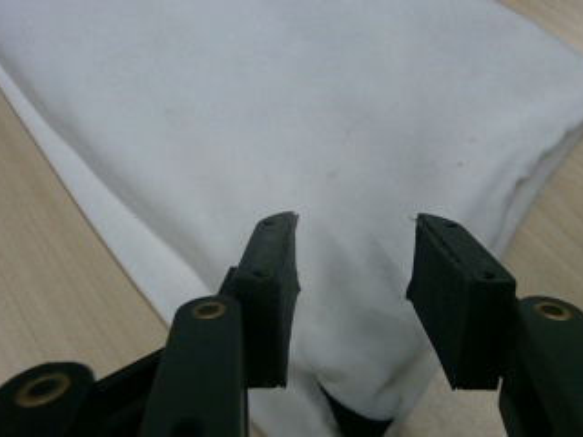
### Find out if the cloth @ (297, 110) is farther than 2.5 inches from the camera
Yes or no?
Yes

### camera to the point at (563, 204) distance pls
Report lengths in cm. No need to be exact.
Depth: 14 centimetres.

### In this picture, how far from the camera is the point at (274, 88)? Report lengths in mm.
I'd say 158 millimetres.

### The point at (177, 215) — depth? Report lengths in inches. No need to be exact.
5 inches from the camera.

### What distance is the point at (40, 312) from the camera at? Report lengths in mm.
121 millimetres.

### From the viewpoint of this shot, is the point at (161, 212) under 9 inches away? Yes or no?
Yes

